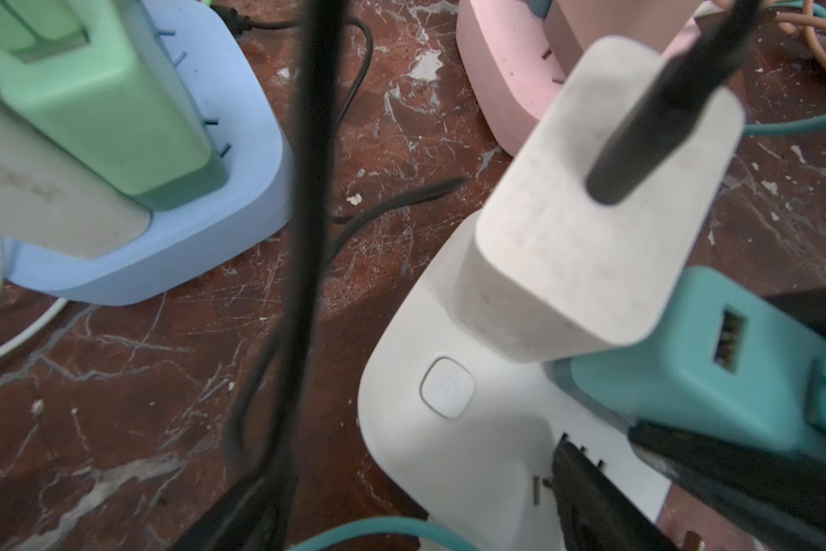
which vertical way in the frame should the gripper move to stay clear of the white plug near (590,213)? down
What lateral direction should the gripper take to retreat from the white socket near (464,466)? left
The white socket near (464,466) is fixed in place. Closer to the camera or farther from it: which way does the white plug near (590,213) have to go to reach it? farther
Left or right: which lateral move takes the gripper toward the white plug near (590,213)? right
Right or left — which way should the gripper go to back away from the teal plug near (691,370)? left
